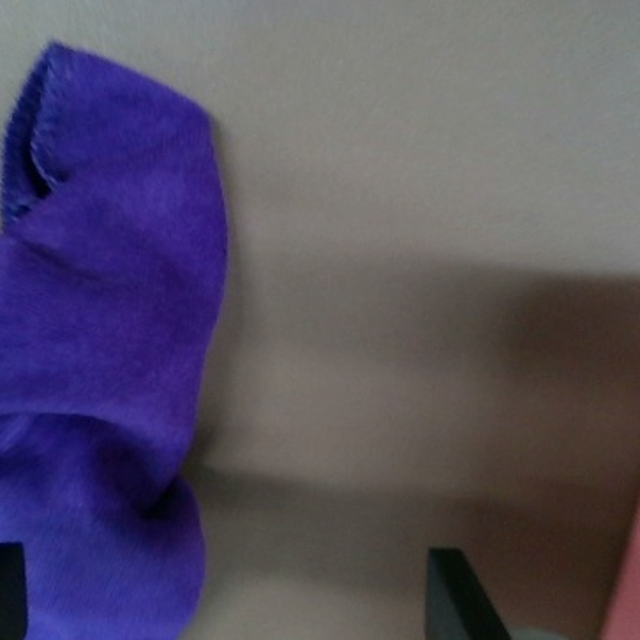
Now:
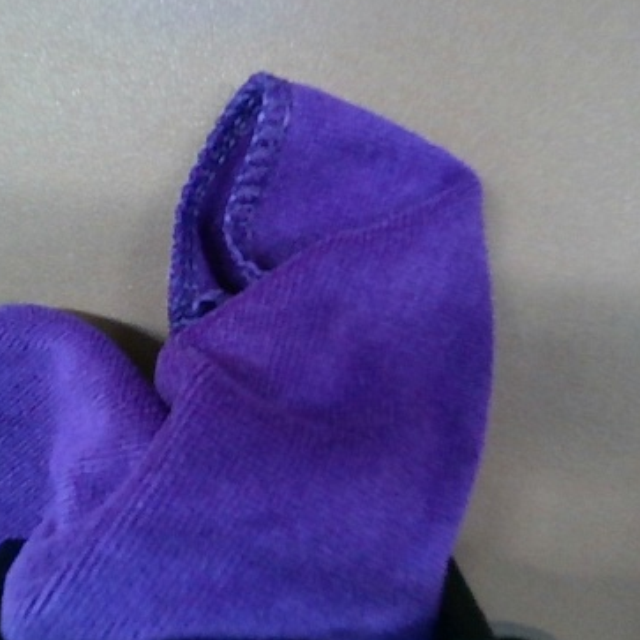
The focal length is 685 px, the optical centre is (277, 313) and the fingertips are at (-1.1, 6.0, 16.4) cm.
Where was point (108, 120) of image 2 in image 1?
out of view
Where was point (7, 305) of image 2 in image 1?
out of view
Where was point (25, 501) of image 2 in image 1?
out of view
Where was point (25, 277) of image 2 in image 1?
out of view
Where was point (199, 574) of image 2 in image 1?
[18, 370]
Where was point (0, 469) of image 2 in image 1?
out of view
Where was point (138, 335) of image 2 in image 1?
out of view
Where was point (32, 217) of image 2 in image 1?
out of view
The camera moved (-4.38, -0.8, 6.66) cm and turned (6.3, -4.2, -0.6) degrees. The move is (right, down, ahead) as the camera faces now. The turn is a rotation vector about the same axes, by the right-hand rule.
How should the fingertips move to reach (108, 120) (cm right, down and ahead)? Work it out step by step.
Same point in image 1: out of view, so can't triangulate
Depth ≈ 14.4 cm
Right of the camera = (x − centre x) × depth ÷ focal length = (108 − 277) × 14.4 ÷ 685 = -3.6 cm
Down from the camera = (y − centre y) × depth ÷ focal length = (120 − 313) × 14.4 ÷ 685 = -4.1 cm
Offset = (right, down, depth) − fingertips = (-3.6, -4.1, 14.4) − (-1.1, 6.0, 16.4) = (-2.5, -10.1, -2.0) cm
Is that point where the fingertips would close? no
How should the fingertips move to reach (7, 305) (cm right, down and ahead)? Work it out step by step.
Same point in image 1: out of view, so can't triangulate
Depth ≈ 14.6 cm
Right of the camera = (x − centre x) × depth ÷ focal length = (7 − 277) × 14.6 ÷ 685 = -5.8 cm
Down from the camera = (y − centre y) × depth ÷ focal length = (305 − 313) × 14.6 ÷ 685 = -0.2 cm
Offset = (right, down, depth) − fingertips = (-5.8, -0.2, 14.6) − (-1.1, 6.0, 16.4) = (-4.7, -6.2, -1.8) cm
Is that point where the fingertips would close? no
